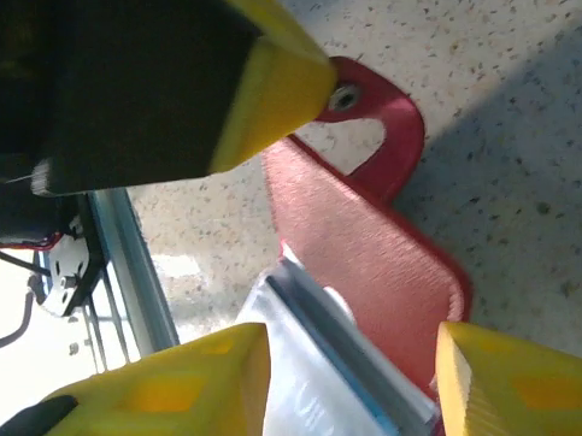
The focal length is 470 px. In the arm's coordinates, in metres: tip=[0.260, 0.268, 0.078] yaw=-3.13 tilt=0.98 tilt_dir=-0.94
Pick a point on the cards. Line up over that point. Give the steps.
Cards: at (318, 389)
Spot straight below the gripper: (504, 330)
Offset right in the image ≈ -0.069 m
Offset up in the image ≈ -0.022 m
Image right, in the arm's axes = (cos(yaw), sin(yaw)) = (cos(-3.13), sin(-3.13)) = (-1.000, -0.012)
Image up, in the arm's axes = (-sin(yaw), cos(yaw)) = (0.012, -1.000)
Move = offset right × image right + offset up × image up = -0.069 × (-1.000, -0.012) + (-0.022) × (0.012, -1.000) = (0.069, 0.023) m
Target = tip + move = (0.260, 0.268) + (0.069, 0.023) = (0.329, 0.291) m
Distance to move = √(0.069² + 0.023²) = 0.073 m
Already lined up (within 0.02 m)? 0.073 ≥ 0.02, so no
